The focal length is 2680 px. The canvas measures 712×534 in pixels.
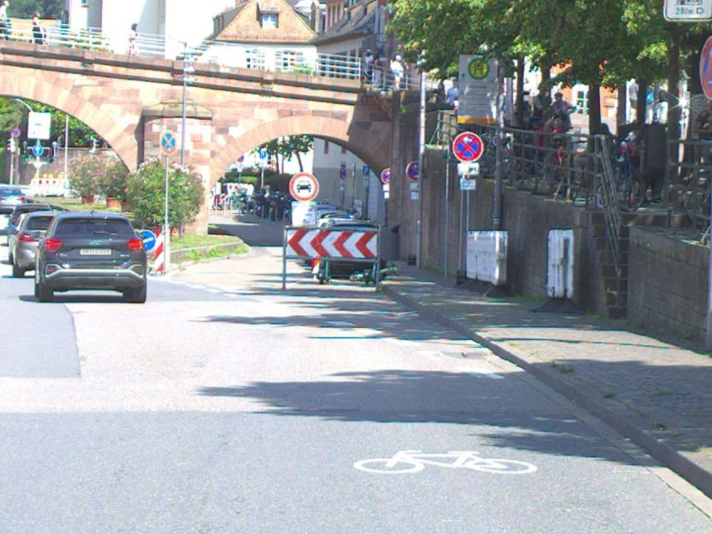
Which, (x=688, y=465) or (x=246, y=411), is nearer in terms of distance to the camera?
(x=688, y=465)

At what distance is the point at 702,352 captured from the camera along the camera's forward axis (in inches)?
1011

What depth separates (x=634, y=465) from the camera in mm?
15436

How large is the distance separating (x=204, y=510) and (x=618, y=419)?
6763mm

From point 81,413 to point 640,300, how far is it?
645 inches

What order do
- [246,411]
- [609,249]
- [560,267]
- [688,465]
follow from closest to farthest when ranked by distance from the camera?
[688,465]
[246,411]
[609,249]
[560,267]

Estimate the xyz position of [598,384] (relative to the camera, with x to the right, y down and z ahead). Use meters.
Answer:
(1.90, 0.91, 21.07)

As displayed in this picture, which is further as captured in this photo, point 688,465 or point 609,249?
point 609,249

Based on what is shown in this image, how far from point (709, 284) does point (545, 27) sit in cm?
1796

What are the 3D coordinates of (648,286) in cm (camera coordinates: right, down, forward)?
(378, 24, 3467)

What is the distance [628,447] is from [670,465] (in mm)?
1098

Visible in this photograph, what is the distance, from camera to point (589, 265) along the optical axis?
117ft

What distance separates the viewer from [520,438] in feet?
56.0

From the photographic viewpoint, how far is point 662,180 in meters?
37.6

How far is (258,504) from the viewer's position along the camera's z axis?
13.1 meters

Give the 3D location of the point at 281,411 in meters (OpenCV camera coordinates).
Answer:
(-0.53, 1.03, 19.29)

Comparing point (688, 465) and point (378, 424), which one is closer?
point (688, 465)

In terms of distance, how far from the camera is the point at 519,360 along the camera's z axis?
26.4 metres

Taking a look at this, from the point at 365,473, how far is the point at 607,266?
2260cm

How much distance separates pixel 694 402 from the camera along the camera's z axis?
61.8ft

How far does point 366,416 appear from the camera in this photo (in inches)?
740

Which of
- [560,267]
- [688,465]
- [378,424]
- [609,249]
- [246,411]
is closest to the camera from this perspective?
[688,465]

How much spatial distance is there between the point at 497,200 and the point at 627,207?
1796 cm
